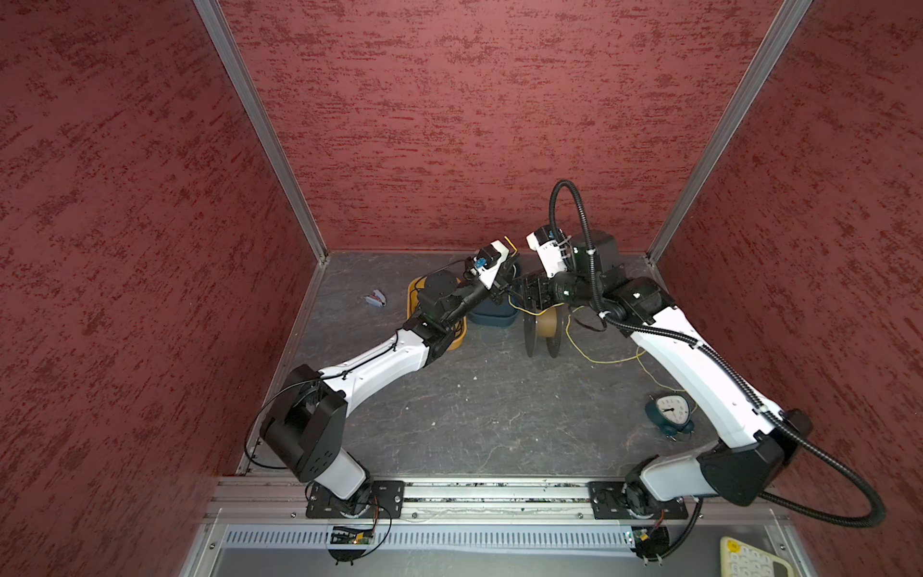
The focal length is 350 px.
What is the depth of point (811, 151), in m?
0.69
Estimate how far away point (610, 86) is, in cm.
82.9
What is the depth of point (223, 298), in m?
0.79
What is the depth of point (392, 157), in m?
0.98
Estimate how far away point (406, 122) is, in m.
0.90
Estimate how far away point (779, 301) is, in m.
0.76
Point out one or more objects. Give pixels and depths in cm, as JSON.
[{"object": "yellow white calculator", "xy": [738, 558], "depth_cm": 67.7}, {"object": "perforated cable tray", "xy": [316, 540], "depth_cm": 72.2}]
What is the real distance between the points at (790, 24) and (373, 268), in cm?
121.4
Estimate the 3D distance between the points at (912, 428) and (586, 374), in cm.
55.8
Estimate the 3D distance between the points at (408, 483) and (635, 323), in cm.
62.7
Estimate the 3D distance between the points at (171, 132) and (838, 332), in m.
1.29
